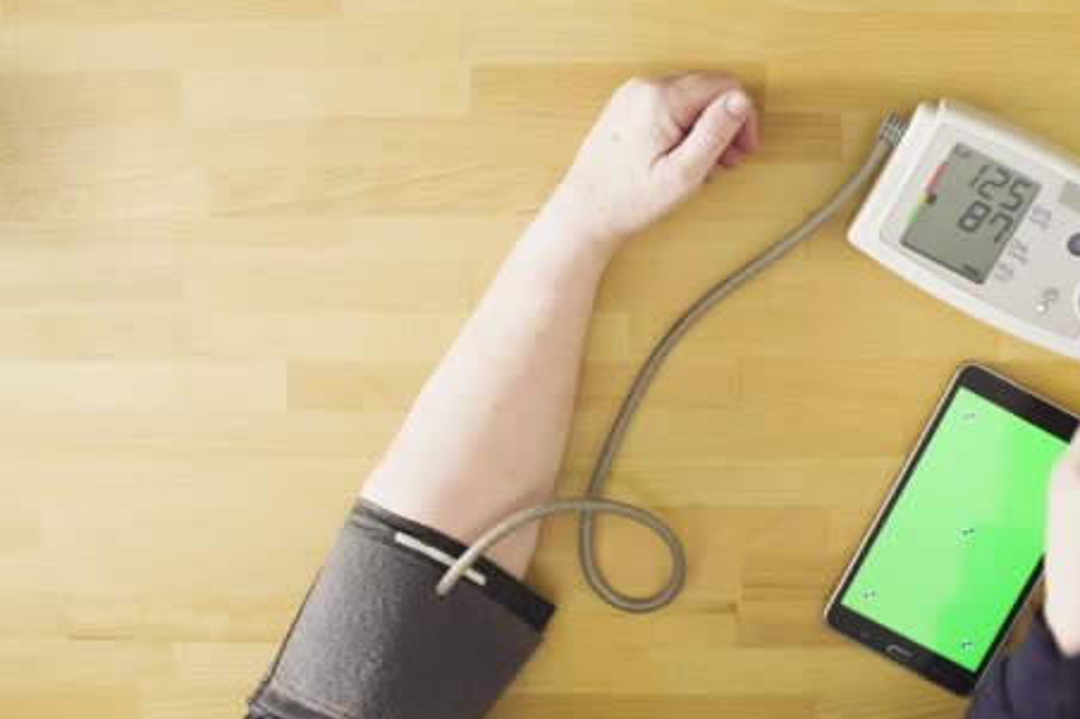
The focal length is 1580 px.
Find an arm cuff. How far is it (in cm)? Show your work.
Location: (402, 641)
Opposite edges: (264, 677), (550, 605)
Span in the image = sqrt((550 - 264)^2 + (677 - 605)^2) = 295 px
Actual span ≈ 17.0 cm
Distance = focal length * actual span / span in the image = 1580 * 17.0 / 295 = 91.1 cm
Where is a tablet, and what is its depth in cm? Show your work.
Location: (956, 533)
Opposite edges: (901, 665), (1019, 388)
Span in the image = sqrt((1019 - 901)^2 + (665 - 388)^2) = 301 px
Actual span ≈ 18.3 cm
Distance = focal length * actual span / span in the image = 1580 * 18.3 / 301 = 96.1 cm
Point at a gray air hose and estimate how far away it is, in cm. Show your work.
Location: (631, 402)
Opposite edges: (445, 593), (890, 115)
Span in the image = sqrt((890 - 445)^2 + (593 - 115)^2) = 653 px
Actual span ≈ 37.8 cm
Distance = focal length * actual span / span in the image = 1580 * 37.8 / 653 = 91.5 cm
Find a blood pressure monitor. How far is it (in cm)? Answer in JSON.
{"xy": [1009, 230], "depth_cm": 91.1}
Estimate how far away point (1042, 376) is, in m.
0.954
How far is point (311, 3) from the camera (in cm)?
94.4
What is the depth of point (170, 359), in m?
0.965
